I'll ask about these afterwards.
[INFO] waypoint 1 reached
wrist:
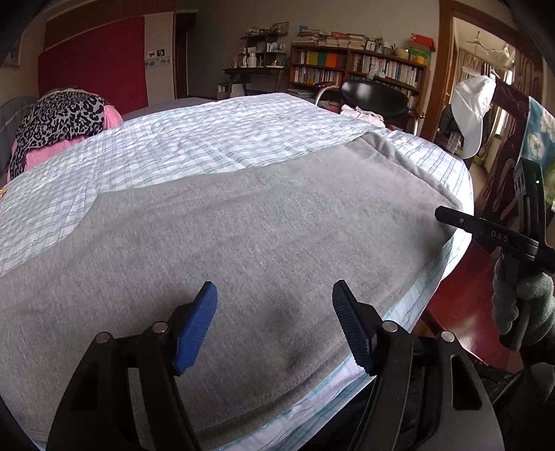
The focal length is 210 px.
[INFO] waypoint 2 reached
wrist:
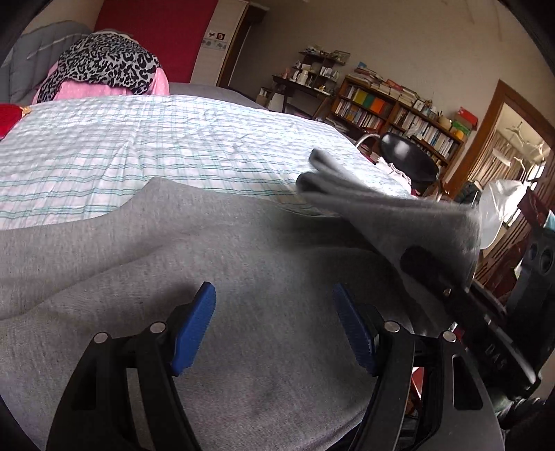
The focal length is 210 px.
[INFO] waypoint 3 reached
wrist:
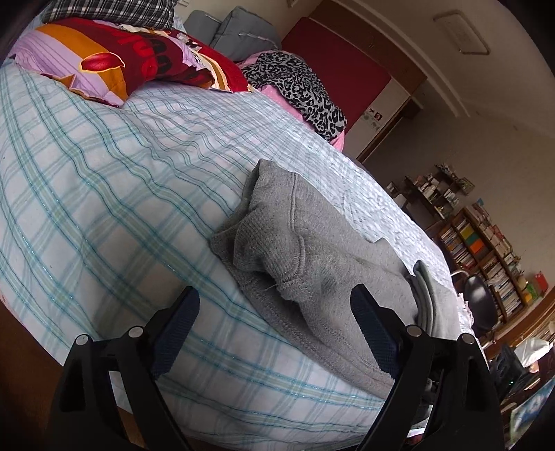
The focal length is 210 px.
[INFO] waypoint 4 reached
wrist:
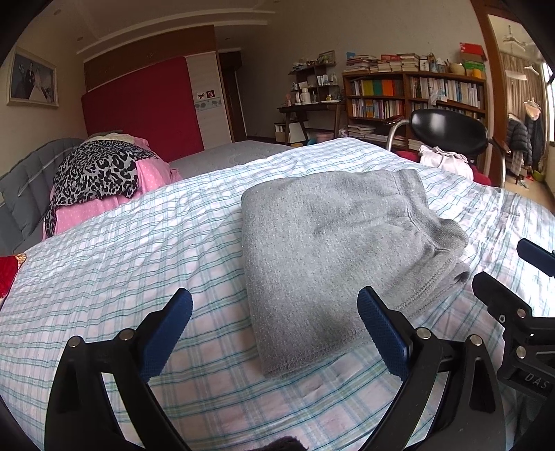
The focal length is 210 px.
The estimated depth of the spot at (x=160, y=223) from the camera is 408 mm.
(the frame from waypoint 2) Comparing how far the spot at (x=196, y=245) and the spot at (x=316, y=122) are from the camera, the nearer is the spot at (x=196, y=245).
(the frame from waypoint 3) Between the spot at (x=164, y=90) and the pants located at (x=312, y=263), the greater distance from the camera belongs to the spot at (x=164, y=90).
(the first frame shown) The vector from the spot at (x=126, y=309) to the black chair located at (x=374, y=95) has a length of 1388 mm.
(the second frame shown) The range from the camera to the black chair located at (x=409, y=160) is 1067 mm.
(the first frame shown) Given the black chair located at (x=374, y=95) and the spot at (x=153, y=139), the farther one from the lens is the black chair located at (x=374, y=95).
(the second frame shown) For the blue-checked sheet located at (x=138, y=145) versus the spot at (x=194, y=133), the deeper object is the spot at (x=194, y=133).
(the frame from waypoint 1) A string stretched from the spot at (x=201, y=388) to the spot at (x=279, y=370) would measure 49 mm.
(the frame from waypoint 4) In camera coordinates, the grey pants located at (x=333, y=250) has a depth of 200 mm.
